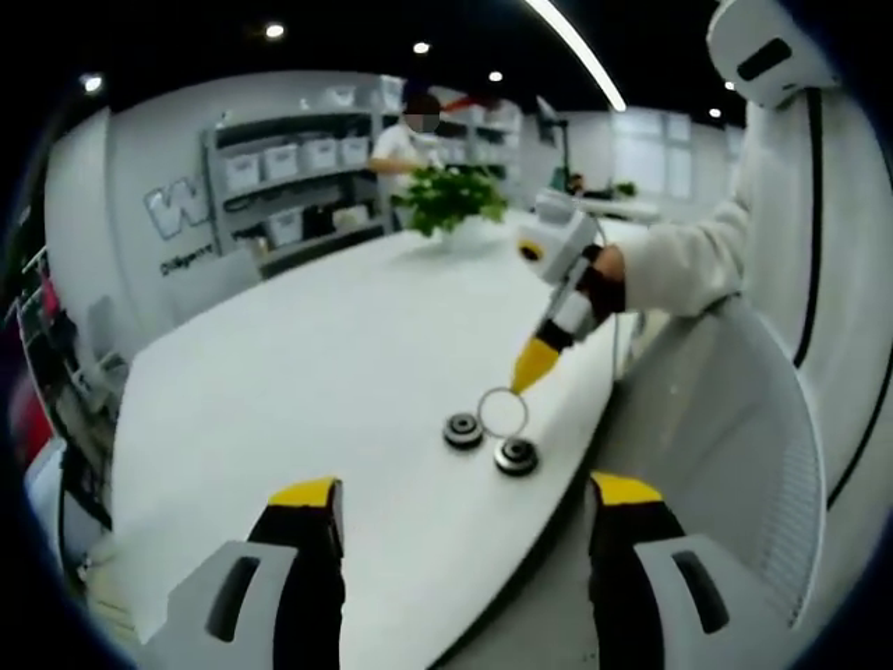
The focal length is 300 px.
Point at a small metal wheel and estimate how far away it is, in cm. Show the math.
Position in the image: (463, 432)
Endpoints: (444, 432), (483, 432)
Size in the image = 483 − 444 = 39 px
Real size ≈ 4.1 cm
Distance from the camera = focal length × real size ÷ size in the image = 300 × 4.1 ÷ 39 = 31.5 cm
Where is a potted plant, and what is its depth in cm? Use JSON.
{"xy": [444, 198], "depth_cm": 83.3}
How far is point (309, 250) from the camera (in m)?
2.438
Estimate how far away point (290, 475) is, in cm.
26.9
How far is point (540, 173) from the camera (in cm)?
428.5
